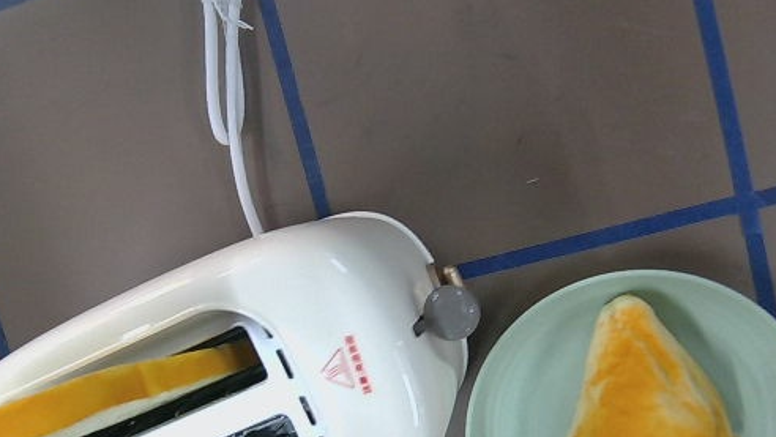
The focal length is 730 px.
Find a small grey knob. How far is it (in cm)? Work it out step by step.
Position in the image: (453, 314)
Endpoints: (422, 308), (480, 316)
Size in pixels = sqrt((480 - 422)^2 + (316 - 308)^2) = 59 px
Actual size ≈ 2.5 cm
Depth = focal length * actual size / size in pixels = 730 * 2.5 / 59 = 30.9 cm
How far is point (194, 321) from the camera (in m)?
0.30
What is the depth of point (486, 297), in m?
0.44
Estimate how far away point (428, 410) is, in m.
0.30
